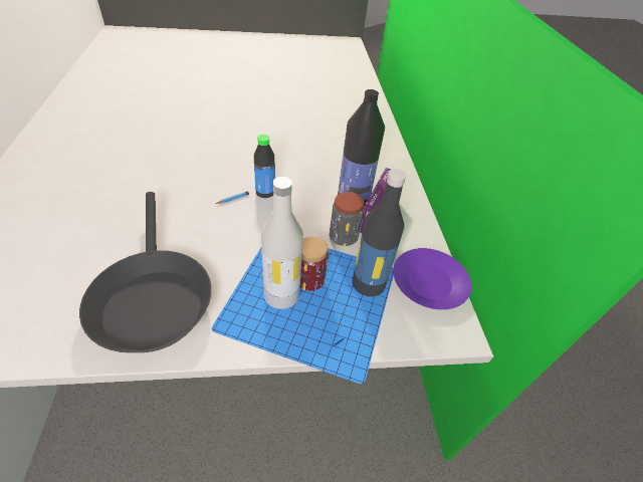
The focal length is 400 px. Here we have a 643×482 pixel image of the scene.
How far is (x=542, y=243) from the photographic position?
816 millimetres

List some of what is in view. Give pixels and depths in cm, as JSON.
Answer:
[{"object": "jar", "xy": [346, 218], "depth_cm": 89.4}, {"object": "bottle", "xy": [380, 239], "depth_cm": 74.0}, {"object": "pan", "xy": [146, 297], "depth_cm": 81.8}]

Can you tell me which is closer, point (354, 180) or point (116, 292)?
point (116, 292)

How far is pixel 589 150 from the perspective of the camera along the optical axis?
69.0 cm

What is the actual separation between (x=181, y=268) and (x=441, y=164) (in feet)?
2.874

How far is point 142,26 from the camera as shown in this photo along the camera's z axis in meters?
1.815

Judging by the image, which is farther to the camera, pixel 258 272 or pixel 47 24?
pixel 47 24

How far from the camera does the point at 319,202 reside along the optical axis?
1.071 m

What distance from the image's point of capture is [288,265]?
0.732 meters

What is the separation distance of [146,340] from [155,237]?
235 mm

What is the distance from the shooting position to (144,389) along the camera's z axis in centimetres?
139.1

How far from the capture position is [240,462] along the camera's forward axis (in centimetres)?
125.7

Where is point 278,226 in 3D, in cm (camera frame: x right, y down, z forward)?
(-7.3, -2.5, 67.9)

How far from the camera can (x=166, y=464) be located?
1237mm

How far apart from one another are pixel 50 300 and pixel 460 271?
0.872 metres

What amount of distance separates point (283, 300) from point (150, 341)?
262 millimetres

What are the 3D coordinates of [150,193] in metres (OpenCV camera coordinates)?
(-0.401, -0.112, 0.934)
